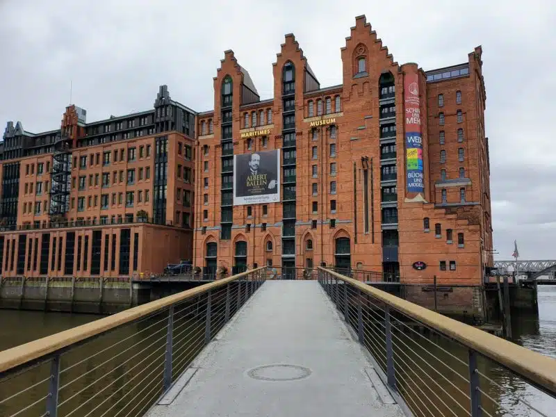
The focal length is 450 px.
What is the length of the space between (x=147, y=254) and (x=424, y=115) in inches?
1437

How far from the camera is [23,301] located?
57.6m

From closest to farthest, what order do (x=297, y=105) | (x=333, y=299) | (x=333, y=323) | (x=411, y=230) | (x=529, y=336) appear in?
1. (x=333, y=323)
2. (x=333, y=299)
3. (x=529, y=336)
4. (x=411, y=230)
5. (x=297, y=105)

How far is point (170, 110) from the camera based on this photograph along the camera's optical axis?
6444 cm

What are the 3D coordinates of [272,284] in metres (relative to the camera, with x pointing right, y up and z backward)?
(-0.27, -3.96, -23.58)

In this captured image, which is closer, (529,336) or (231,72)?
(529,336)

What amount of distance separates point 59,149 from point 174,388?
71967 mm

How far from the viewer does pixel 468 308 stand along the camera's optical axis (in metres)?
42.5

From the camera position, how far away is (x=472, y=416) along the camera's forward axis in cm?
319

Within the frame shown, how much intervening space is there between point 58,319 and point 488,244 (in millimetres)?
52786

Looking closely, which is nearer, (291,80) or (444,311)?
(444,311)

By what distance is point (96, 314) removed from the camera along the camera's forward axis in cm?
5225

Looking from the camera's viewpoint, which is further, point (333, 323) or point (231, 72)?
point (231, 72)

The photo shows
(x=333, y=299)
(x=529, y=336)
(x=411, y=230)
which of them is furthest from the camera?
(x=411, y=230)

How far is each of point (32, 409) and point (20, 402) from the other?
744 mm

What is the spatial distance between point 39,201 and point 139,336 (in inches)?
1791

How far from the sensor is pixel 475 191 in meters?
49.7

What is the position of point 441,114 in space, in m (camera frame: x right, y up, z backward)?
(18.68, 10.75, -51.69)

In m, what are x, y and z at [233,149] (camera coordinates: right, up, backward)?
(-5.55, 7.39, -56.97)

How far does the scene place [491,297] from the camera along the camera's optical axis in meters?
49.2

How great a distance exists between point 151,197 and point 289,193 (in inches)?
791

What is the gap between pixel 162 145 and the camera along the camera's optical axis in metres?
62.7

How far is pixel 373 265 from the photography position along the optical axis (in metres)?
47.3
